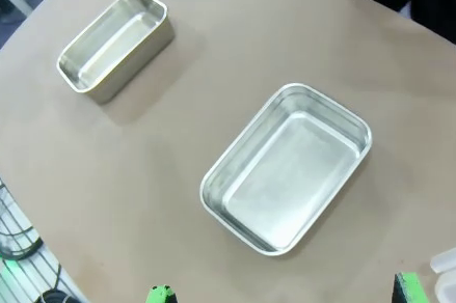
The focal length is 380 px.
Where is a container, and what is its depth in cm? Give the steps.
Position in the image: (279, 174)
Opposite edges: (243, 131), (329, 203)
Size in pixels = √((329 - 243)² + (203 - 131)²) = 112 px
Real size ≈ 13.2 cm
Distance = focal length × real size / size in pixels = 380 × 13.2 / 112 = 44.8 cm
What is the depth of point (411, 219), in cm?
42.5
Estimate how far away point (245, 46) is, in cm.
52.0
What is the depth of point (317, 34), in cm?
50.8
